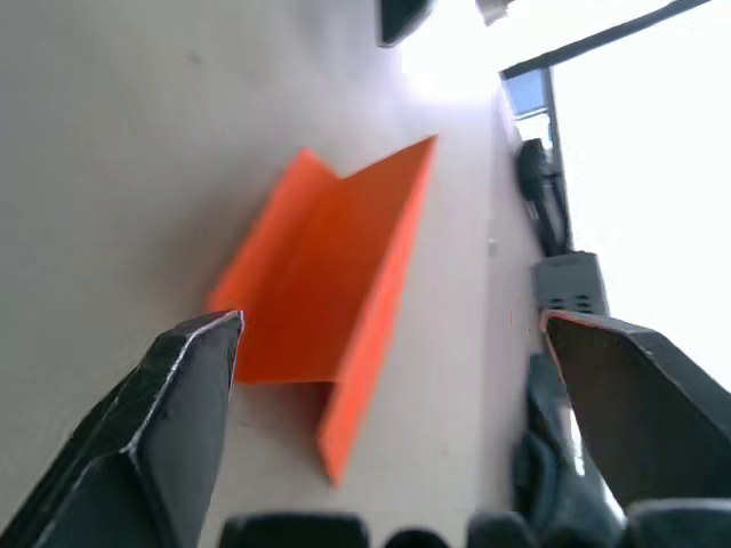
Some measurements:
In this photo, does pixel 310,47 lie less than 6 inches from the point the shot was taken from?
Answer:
no
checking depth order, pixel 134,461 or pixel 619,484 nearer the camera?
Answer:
pixel 134,461
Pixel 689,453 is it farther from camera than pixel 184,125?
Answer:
no
